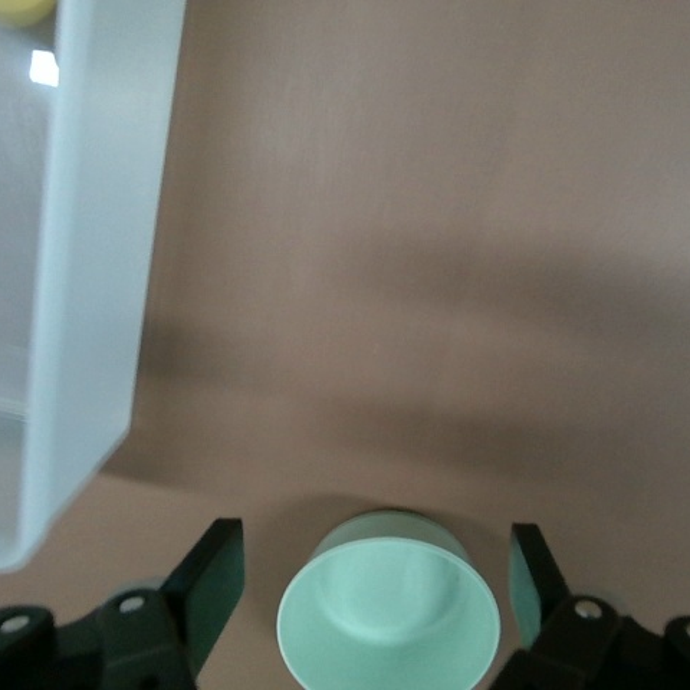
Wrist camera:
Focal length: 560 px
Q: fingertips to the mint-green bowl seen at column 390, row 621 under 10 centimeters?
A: no
